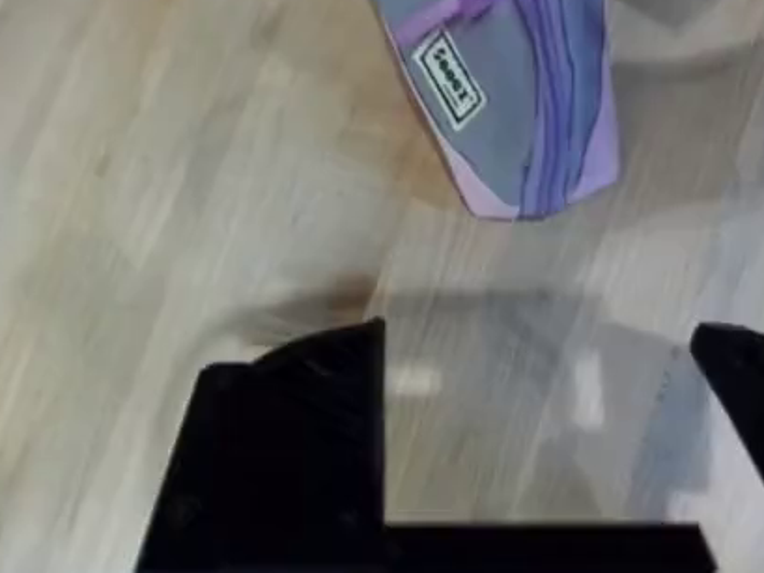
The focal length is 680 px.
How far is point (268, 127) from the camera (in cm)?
33.1
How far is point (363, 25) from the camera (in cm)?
33.4
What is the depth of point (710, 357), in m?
0.188
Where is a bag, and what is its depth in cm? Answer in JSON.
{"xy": [490, 10], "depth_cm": 24.5}
